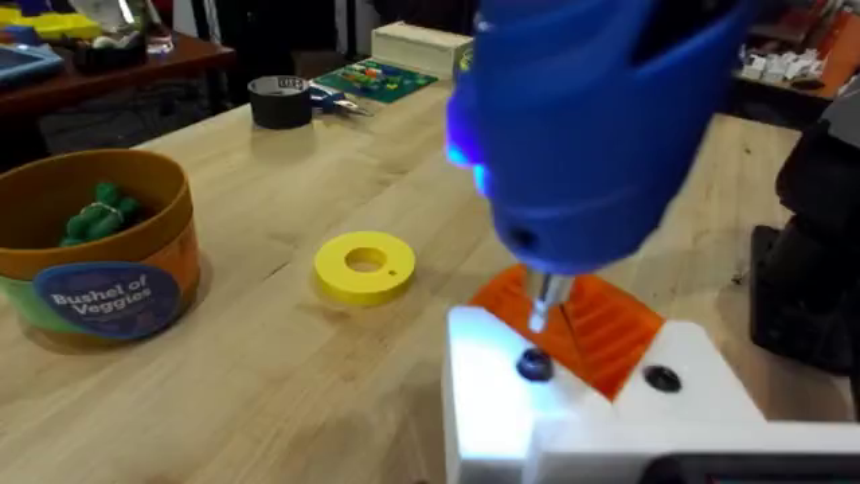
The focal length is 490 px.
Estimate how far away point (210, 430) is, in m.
0.31
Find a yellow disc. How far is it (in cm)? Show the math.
Position in the image: (366, 260)
Opposite edges: (315, 268), (414, 268)
Apparent size = 414 - 315 = 99 px
Physical size ≈ 8.6 cm
Distance from the camera = focal length × physical size / apparent size = 490 × 8.6 / 99 = 42.6 cm
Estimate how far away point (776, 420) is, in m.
0.34
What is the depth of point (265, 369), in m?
0.35
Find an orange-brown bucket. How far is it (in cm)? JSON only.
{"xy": [109, 288], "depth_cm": 31.7}
